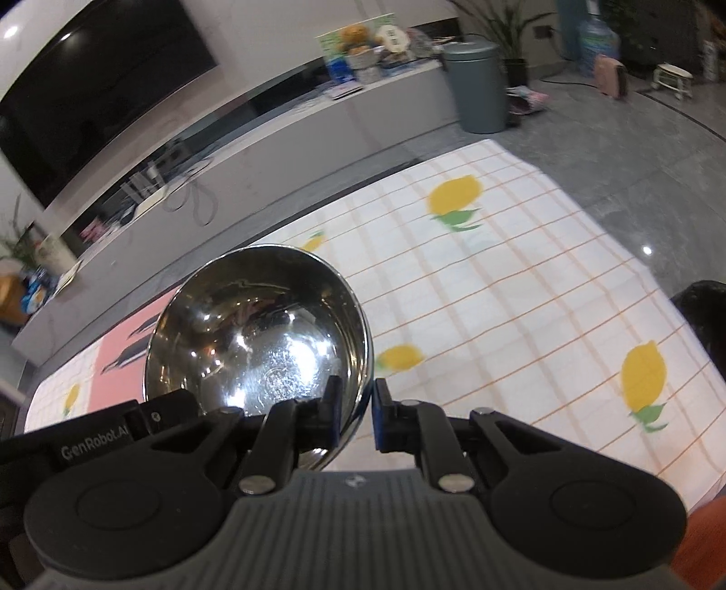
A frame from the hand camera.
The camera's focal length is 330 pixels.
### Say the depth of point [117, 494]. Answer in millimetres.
44

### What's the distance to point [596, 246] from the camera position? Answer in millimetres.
297

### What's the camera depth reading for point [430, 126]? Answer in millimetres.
1365

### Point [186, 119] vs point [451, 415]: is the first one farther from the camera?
Yes.

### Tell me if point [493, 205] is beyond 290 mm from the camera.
Yes.

